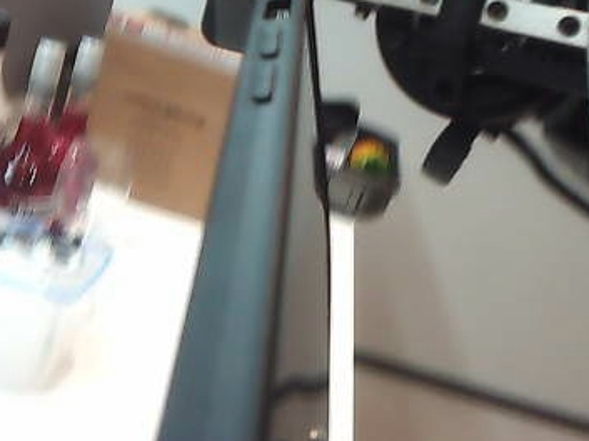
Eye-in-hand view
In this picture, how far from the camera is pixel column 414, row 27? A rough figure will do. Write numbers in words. Twenty-three centimetres
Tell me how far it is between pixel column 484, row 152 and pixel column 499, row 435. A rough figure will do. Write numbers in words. Ninety-three centimetres
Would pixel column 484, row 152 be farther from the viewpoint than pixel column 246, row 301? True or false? True
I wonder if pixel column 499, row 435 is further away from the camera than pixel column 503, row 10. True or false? True
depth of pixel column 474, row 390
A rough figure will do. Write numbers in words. Two hundred sixty-eight centimetres
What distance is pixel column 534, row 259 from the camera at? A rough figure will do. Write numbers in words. Two hundred forty-eight centimetres
